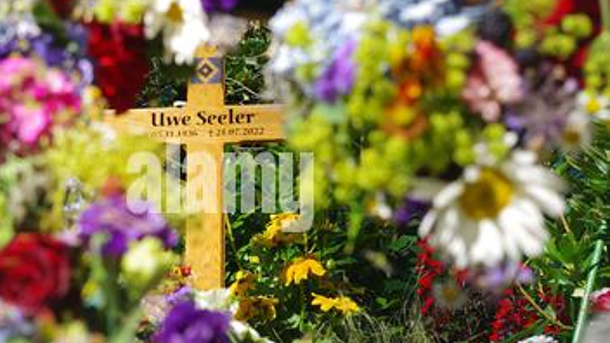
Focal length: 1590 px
The white flower located at <494, 212> is roughly 9.5 cm across.
